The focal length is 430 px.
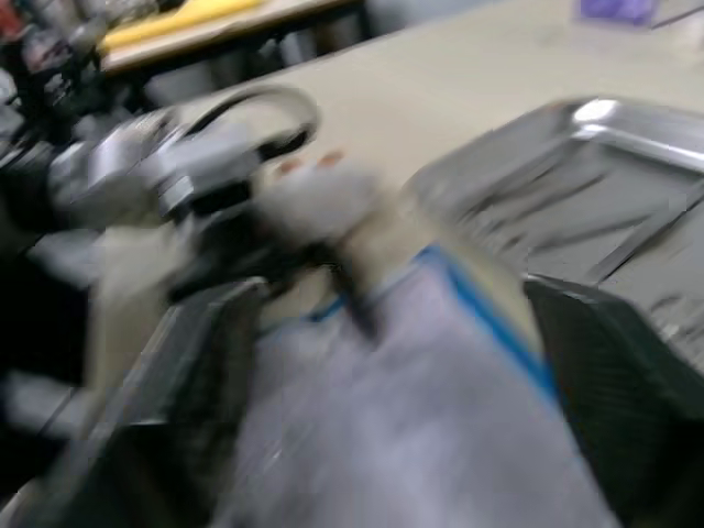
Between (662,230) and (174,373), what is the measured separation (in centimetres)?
28.9

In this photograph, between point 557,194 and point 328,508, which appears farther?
point 557,194

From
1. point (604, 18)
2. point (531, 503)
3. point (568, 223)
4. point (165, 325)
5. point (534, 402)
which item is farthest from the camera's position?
point (604, 18)

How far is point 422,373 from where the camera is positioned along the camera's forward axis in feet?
0.697

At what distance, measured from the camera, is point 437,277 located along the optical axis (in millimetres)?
261

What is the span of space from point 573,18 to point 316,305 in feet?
2.144

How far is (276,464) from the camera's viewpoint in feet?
0.629

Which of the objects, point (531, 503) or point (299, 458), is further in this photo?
point (299, 458)

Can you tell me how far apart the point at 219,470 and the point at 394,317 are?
7.08 inches

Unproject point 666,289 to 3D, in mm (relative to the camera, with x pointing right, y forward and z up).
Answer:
(166, 221, -15)

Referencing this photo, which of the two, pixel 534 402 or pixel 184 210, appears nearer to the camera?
pixel 534 402

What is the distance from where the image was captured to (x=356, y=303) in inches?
9.82

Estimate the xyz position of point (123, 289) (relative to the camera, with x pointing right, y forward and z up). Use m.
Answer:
(-0.179, 0.339, -0.023)

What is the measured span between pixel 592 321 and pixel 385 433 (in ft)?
0.458

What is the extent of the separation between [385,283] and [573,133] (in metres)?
0.207

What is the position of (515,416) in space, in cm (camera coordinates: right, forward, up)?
(7.2, 18.5, -6.8)

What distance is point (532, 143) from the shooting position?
0.339m

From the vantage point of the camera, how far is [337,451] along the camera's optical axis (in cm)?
19.1

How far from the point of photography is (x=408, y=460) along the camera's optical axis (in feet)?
0.592

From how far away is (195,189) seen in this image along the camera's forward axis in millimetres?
225

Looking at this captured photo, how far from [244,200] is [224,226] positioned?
0.019 meters

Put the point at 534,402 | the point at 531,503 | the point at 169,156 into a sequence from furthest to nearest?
the point at 169,156 → the point at 534,402 → the point at 531,503

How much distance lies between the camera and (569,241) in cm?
26.3
